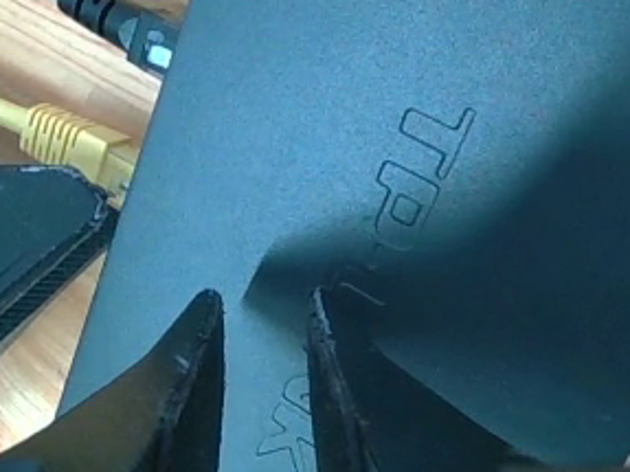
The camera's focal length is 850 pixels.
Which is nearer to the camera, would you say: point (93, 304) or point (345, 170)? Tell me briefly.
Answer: Point (345, 170), I think.
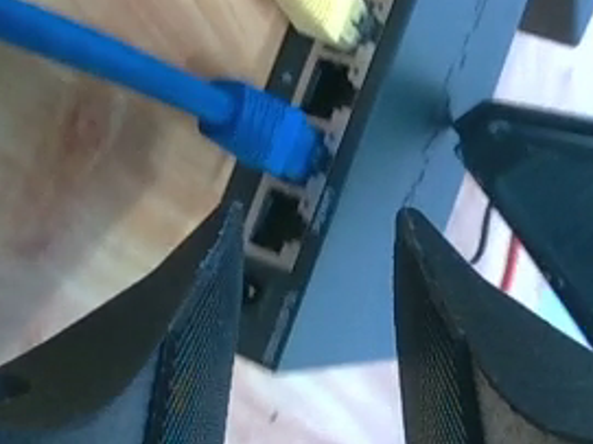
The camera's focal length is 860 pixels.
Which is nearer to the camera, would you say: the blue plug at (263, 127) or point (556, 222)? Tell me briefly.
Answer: The blue plug at (263, 127), I think.
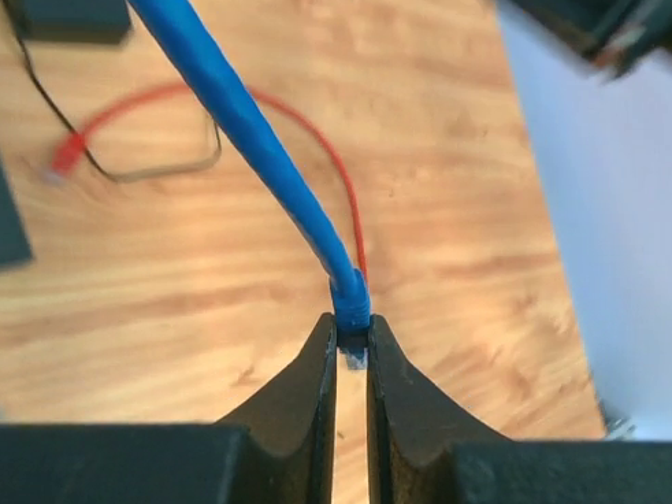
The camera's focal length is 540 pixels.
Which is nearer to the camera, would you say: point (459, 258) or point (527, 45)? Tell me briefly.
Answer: Point (459, 258), I think.
